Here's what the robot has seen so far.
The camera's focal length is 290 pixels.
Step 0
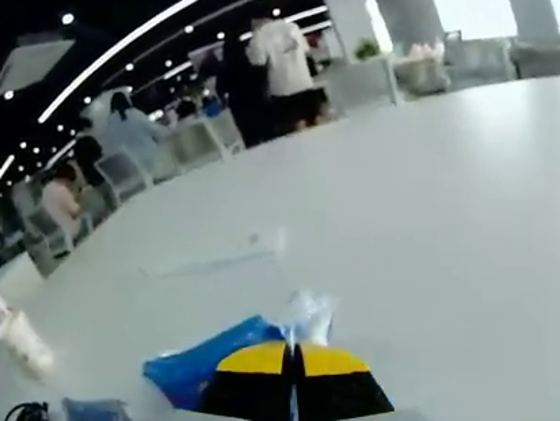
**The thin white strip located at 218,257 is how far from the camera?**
0.364 meters.

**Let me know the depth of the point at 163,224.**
0.582 meters.

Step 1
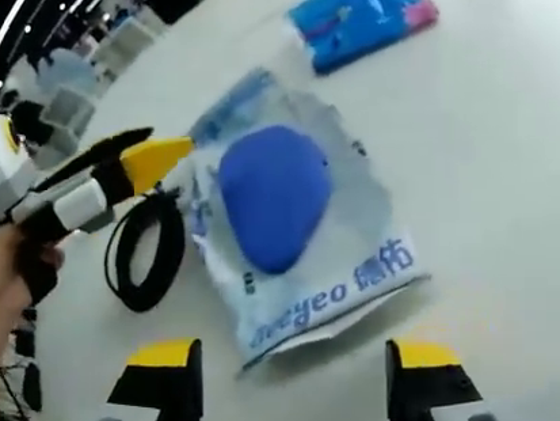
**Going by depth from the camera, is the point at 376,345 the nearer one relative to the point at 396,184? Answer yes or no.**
Yes.

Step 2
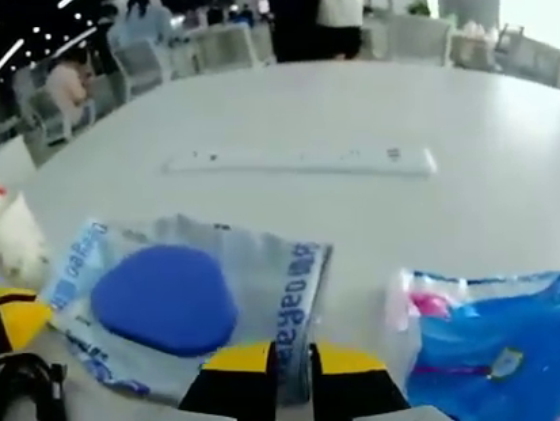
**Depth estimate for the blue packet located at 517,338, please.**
0.078 meters.

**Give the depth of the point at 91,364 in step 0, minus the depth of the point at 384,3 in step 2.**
-3.473 meters.

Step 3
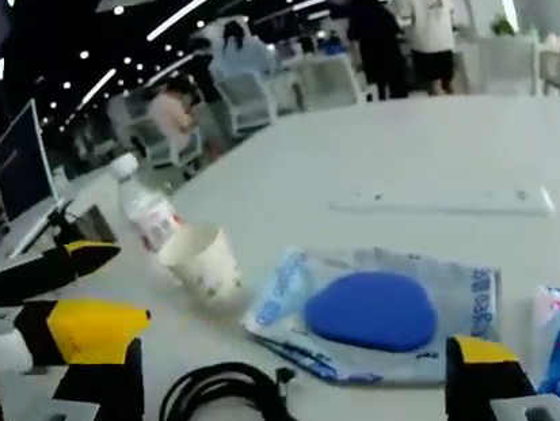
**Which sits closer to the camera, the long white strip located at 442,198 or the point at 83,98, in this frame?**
The long white strip located at 442,198.

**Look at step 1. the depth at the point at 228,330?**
0.164 meters.

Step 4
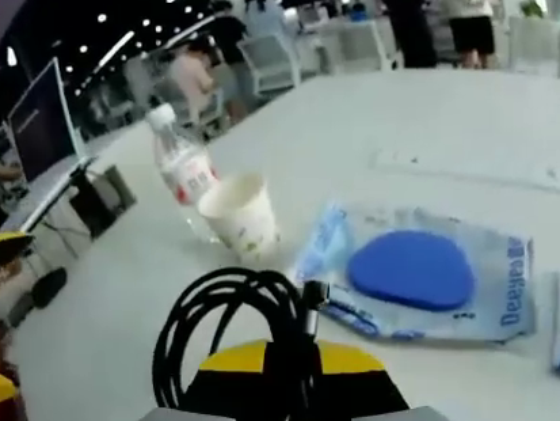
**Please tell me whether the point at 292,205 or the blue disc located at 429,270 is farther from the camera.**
The point at 292,205.

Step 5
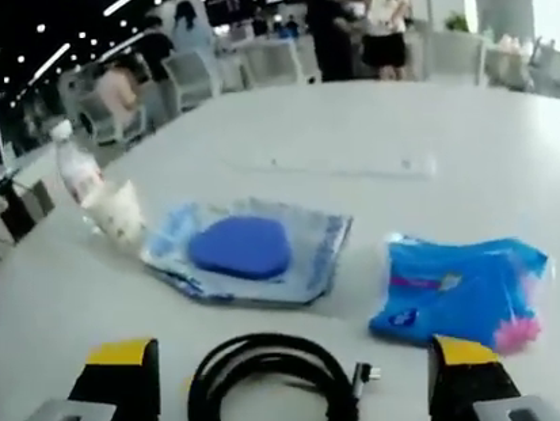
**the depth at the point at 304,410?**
0.148 meters.

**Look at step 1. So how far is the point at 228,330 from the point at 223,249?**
0.054 meters.

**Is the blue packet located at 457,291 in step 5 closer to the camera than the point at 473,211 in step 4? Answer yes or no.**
Yes.

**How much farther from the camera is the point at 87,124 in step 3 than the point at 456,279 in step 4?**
3.785 meters.

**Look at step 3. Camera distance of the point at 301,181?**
0.492 meters.

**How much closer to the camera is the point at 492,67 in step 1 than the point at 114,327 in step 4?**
0.145 meters.

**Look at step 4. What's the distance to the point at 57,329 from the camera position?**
0.313 meters.

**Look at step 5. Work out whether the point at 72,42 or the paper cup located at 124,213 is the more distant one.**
The point at 72,42.

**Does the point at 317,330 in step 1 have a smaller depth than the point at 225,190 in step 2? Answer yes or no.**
Yes.

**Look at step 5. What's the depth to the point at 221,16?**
2.764 meters.

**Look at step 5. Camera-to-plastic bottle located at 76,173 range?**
0.310 meters.

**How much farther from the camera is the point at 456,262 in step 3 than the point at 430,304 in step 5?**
0.062 meters.

